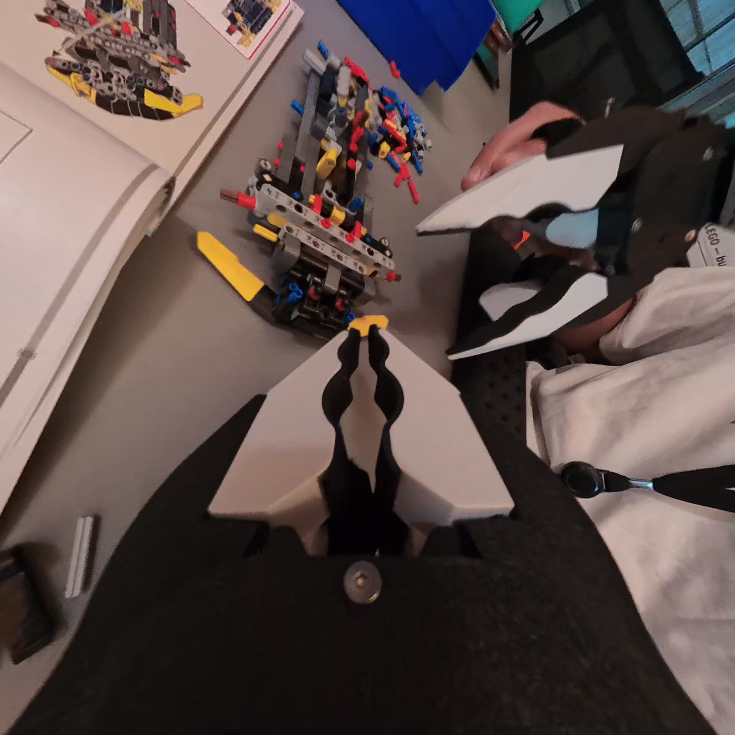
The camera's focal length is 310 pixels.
Camera distance of the spot at pixel (495, 57)? 74.5 cm
For the spot at pixel (4, 459) and the spot at pixel (423, 476), how much farther from the camera is the first? 2.1 cm
hey which is further back, the spot at pixel (391, 552) or the spot at pixel (396, 510) the spot at pixel (391, 552)
